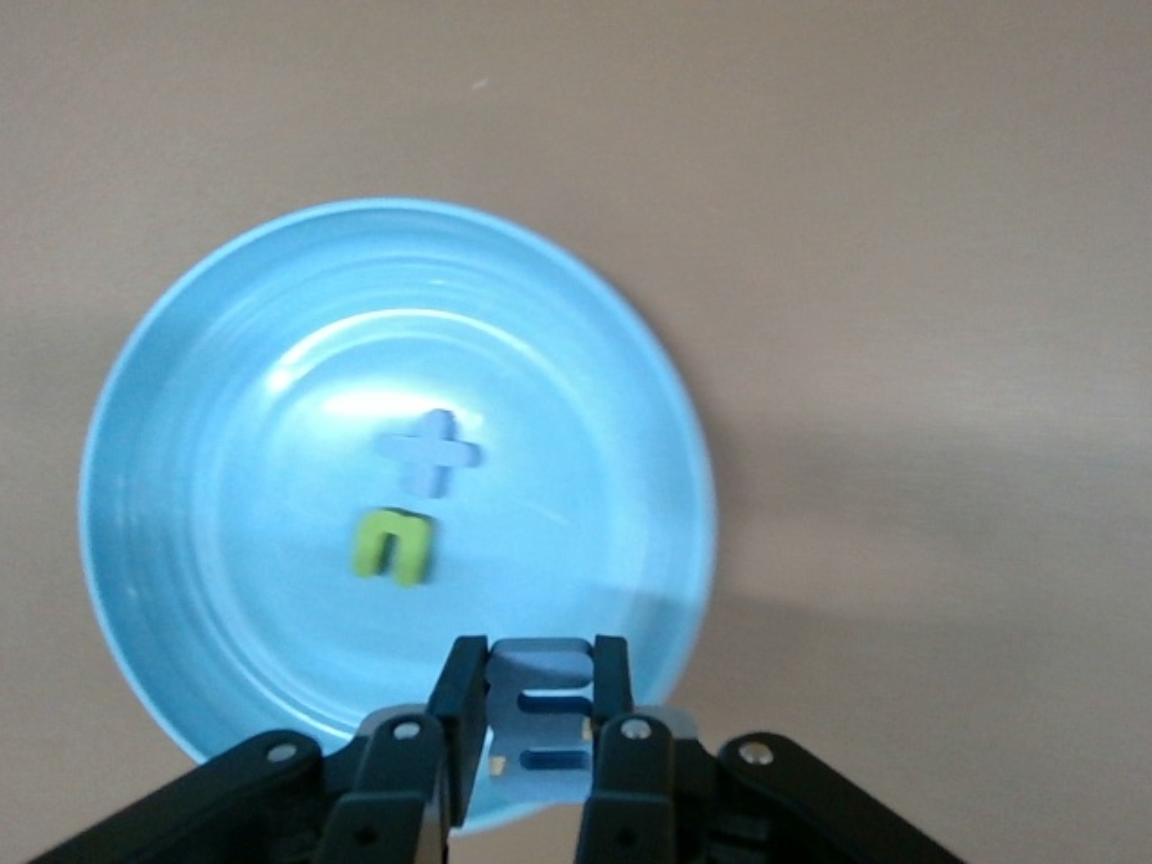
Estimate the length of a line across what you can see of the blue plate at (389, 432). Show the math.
Actual span: about 19.7 cm
Opposite edges: (79, 514), (697, 423)
Span in pixels = sqrt((697 - 79)^2 + (514 - 423)^2) = 625 px
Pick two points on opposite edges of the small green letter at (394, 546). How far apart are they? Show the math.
Actual span: about 2.5 cm
Opposite edges: (357, 537), (429, 555)
Span in pixels = sqrt((429 - 357)^2 + (555 - 537)^2) = 74 px
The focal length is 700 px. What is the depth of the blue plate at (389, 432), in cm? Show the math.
Distance from the camera = focal length * actual span / span in pixels = 700 * 19.7 / 625 = 22.1 cm
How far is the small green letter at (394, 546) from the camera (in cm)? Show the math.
Distance from the camera = focal length * actual span / span in pixels = 700 * 2.5 / 74 = 23.6 cm
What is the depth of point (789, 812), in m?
0.096
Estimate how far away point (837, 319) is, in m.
0.230
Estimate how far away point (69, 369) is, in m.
0.245
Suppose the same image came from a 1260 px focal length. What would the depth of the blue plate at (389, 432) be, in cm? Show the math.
Distance from the camera = focal length * actual span / span in pixels = 1260 * 19.7 / 625 = 39.7 cm
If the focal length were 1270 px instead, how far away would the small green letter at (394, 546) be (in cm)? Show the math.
Distance from the camera = focal length * actual span / span in pixels = 1270 * 2.5 / 74 = 42.9 cm
